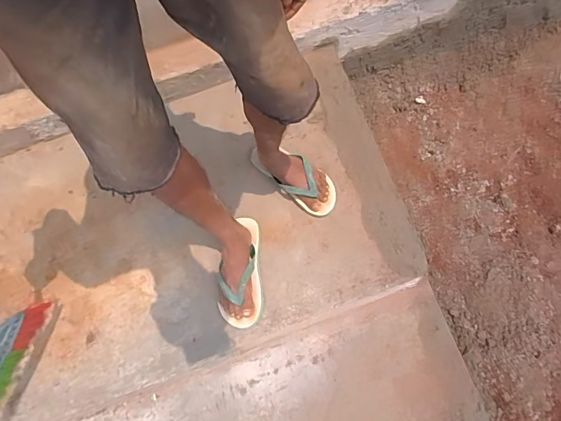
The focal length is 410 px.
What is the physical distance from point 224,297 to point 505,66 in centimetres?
125.6

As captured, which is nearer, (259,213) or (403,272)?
(403,272)

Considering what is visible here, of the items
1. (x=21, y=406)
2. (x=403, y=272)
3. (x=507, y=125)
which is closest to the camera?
(x=403, y=272)

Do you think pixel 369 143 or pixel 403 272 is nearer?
pixel 403 272

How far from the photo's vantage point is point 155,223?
1172mm

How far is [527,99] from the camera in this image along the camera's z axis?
137.0 centimetres

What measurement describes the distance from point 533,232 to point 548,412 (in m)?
0.520

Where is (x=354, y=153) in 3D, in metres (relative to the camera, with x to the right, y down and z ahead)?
(0.212, -0.160, 1.130)

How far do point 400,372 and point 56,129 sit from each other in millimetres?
1174

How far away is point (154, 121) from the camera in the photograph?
64.8cm

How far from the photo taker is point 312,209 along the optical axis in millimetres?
1100

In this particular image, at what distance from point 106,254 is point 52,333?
0.227 meters

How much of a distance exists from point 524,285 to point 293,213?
2.422 feet

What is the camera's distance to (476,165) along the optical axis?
1.287 metres

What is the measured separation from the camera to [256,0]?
1.853ft

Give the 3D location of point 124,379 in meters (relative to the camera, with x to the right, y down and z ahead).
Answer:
(-0.364, 0.406, 1.055)

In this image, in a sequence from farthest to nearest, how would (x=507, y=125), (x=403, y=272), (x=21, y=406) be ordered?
(x=507, y=125) → (x=21, y=406) → (x=403, y=272)

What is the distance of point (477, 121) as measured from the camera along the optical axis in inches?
52.76

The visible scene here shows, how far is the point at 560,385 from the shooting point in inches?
41.53

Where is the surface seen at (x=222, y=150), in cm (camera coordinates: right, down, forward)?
(-16.1, -17.4, 124.1)

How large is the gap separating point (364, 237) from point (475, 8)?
89.3cm

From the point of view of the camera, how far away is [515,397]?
41.81 inches

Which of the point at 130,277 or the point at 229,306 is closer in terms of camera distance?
the point at 229,306
